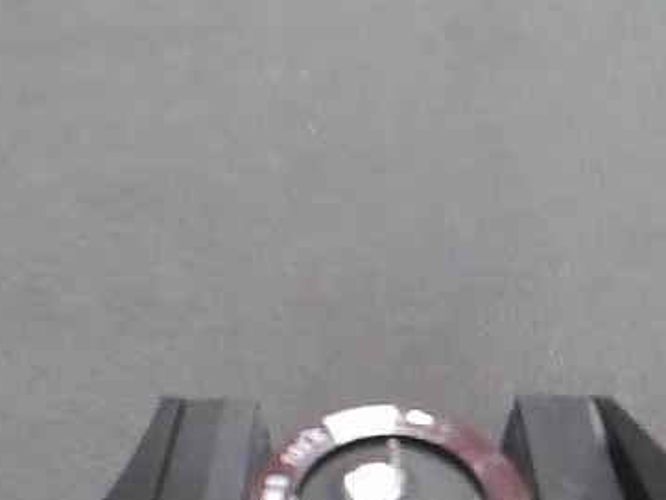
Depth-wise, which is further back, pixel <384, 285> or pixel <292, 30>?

Pixel <292, 30>.

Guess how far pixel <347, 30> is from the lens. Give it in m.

Around 0.566 m.

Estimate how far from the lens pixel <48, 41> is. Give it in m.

Around 0.544 m.

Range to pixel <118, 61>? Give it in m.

Around 0.536 m.

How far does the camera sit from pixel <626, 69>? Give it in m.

Around 0.553 m.

